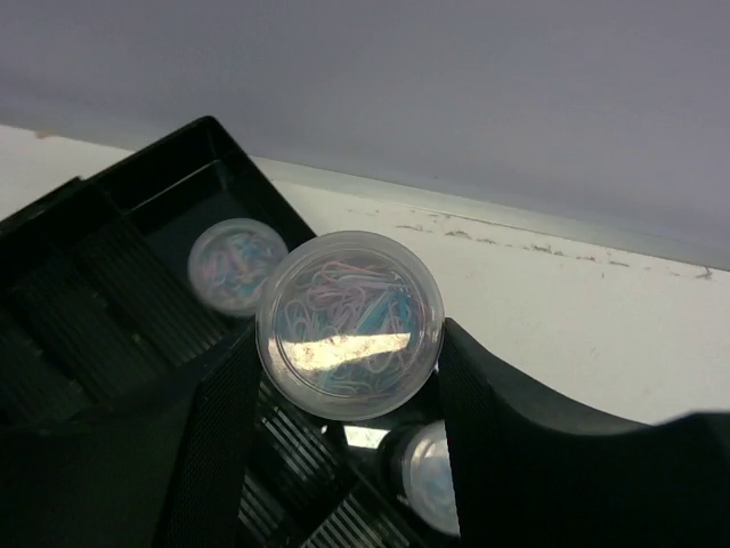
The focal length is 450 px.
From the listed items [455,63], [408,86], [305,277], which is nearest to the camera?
[305,277]

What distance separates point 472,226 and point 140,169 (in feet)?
0.820

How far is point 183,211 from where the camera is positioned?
32.1 cm

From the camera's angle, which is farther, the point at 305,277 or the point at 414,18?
the point at 414,18

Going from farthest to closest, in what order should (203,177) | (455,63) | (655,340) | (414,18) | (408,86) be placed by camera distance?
(655,340)
(203,177)
(408,86)
(455,63)
(414,18)

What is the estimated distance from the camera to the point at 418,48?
25.1cm

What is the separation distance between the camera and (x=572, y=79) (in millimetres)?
259

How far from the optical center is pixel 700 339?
36.8 centimetres

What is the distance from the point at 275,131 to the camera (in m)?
0.337

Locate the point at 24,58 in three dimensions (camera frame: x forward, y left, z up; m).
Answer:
(0.294, 0.232, 0.146)

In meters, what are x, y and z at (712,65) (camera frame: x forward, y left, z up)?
(0.239, -0.185, 0.115)

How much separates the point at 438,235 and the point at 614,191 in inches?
5.88

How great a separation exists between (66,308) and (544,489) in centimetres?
30.7

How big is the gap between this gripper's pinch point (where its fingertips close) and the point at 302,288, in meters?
0.026

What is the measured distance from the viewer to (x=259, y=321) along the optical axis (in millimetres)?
145

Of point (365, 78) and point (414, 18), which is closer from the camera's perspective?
point (414, 18)

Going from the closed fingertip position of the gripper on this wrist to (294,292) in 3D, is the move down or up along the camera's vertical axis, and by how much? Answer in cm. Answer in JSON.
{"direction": "up", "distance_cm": 1.9}

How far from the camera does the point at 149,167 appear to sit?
29.4cm

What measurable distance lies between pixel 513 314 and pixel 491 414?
0.271 meters

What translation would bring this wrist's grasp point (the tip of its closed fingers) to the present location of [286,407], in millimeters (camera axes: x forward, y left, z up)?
(134, 46, -58)

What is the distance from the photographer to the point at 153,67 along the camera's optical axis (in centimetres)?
28.9

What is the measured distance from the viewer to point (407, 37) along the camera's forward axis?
0.245 m

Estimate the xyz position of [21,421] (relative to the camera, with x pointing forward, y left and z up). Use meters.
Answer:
(0.255, 0.204, -0.084)

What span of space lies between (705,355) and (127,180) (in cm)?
46.0

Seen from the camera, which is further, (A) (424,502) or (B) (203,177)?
(B) (203,177)

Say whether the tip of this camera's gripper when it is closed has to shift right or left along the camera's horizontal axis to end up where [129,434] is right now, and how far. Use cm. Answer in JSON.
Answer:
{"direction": "left", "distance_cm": 2.7}

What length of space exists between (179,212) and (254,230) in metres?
0.081
